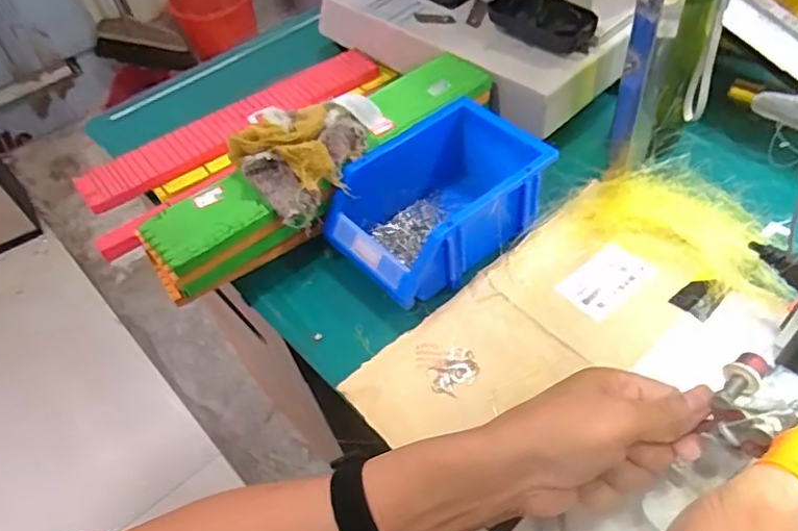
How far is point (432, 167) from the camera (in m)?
0.478
